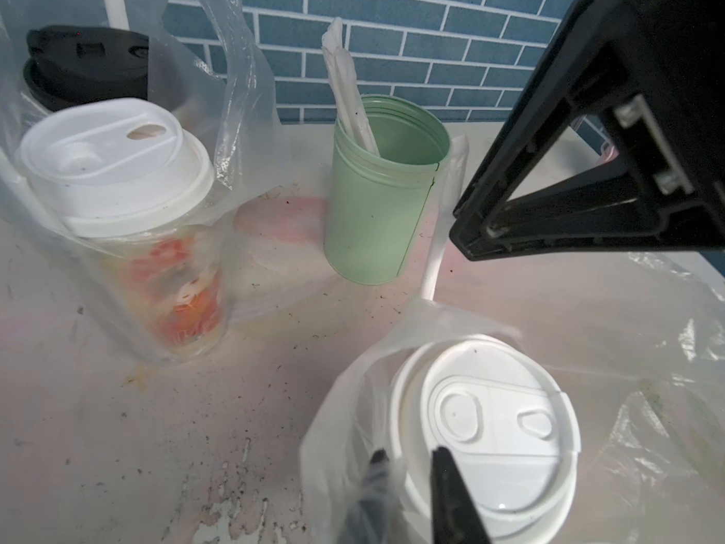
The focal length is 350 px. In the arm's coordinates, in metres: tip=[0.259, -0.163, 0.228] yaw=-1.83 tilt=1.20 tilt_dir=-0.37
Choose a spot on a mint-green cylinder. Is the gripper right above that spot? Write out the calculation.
Mint-green cylinder: at (380, 203)
Spot straight below the gripper: (326, 534)
Gap right in the picture ~ 0.004 m
Gap up in the picture ~ 0.220 m
Picture right, in the arm's axes = (cos(yaw), sin(yaw)) = (cos(-1.83), sin(-1.83)) = (-0.256, -0.967)
Picture up, in the arm's axes = (-sin(yaw), cos(yaw)) = (0.967, -0.256)
Move = gap right * picture right + gap up * picture up = 0.004 * (-0.256, -0.967) + 0.220 * (0.967, -0.256) = (0.212, -0.060) m
New position = tip + move = (0.259, -0.163) + (0.212, -0.060) = (0.471, -0.223) m
Distance to move = sqrt(0.212**2 + (-0.060)**2) = 0.220 m
Lined up (within 0.02 m)? 0.220 >= 0.02, so no
